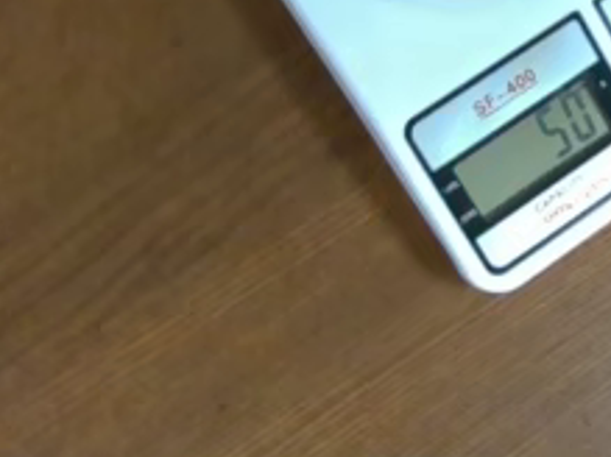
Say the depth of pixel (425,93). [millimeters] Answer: 272 millimeters
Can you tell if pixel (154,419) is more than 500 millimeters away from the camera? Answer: no
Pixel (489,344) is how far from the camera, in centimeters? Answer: 29.3 centimeters
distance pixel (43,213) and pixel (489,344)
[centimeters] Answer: 14.7 centimeters
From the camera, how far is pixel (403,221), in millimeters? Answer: 293 millimeters
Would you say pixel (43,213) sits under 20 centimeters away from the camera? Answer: no
